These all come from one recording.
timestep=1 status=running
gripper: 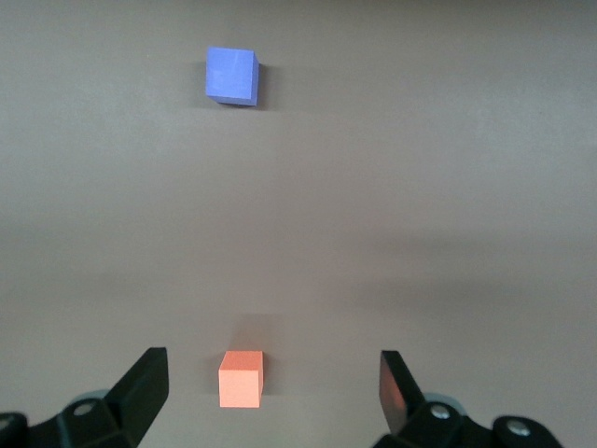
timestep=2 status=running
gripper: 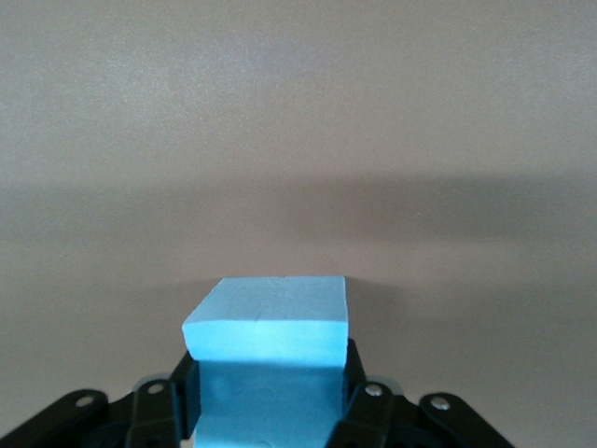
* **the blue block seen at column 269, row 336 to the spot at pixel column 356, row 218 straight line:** 7.5 cm
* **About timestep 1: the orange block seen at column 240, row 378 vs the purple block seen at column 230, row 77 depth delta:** 7.4 cm
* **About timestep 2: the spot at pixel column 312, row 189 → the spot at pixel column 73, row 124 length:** 12.3 cm
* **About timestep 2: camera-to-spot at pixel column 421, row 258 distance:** 17.8 cm
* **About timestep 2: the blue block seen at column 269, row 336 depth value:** 13.0 cm
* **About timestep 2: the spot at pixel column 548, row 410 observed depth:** 19.1 cm
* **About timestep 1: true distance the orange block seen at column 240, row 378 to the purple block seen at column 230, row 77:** 43.2 cm
